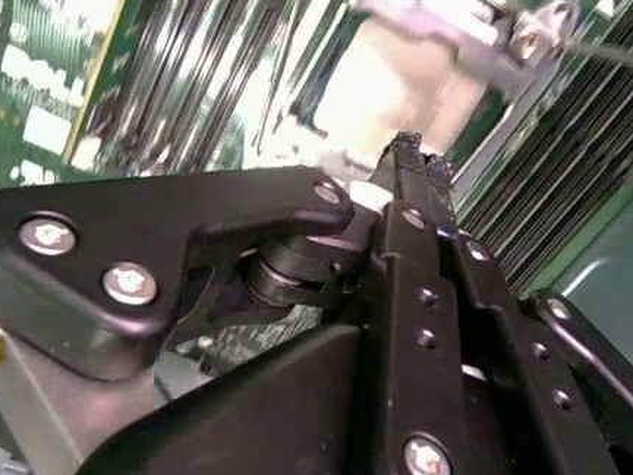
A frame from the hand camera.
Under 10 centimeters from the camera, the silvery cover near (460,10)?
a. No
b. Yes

a. No

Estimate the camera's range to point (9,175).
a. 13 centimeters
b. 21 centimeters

b. 21 centimeters

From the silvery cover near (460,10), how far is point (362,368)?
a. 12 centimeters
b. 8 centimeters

a. 12 centimeters

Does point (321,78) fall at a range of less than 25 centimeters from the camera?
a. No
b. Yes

b. Yes

